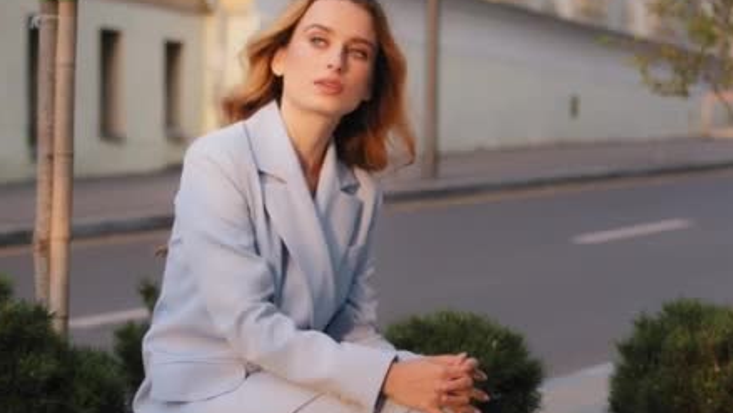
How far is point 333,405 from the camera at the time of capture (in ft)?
16.3

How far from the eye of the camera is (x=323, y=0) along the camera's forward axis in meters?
5.35

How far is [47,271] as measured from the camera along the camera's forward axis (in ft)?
25.4

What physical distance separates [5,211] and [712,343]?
620 inches

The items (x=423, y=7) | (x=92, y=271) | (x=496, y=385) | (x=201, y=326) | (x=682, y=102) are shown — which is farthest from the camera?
(x=682, y=102)

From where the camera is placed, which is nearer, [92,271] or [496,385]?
[496,385]

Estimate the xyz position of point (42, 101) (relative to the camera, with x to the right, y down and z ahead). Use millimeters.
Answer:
(-1046, -340, 7869)

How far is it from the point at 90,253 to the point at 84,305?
390 cm

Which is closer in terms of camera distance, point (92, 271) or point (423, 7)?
point (92, 271)

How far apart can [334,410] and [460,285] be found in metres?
12.8

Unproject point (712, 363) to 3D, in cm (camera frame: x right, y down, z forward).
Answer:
(108, 49, 756)

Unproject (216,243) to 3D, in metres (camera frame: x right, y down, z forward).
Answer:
(-0.31, 0.08, 5.06)

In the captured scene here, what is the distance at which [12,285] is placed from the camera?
6.77 m

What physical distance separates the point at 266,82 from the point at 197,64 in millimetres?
27591

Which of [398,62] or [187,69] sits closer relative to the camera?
[398,62]

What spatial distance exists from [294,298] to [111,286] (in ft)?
39.5

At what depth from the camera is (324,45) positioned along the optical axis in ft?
17.6

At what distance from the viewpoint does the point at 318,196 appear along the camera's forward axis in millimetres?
5338

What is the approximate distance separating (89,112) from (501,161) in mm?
7225

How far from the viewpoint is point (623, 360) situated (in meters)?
8.12

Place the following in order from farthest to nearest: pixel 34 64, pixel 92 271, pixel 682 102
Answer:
pixel 682 102 > pixel 34 64 > pixel 92 271

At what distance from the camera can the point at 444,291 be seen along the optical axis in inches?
679

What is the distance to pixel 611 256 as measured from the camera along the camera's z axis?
20240 millimetres
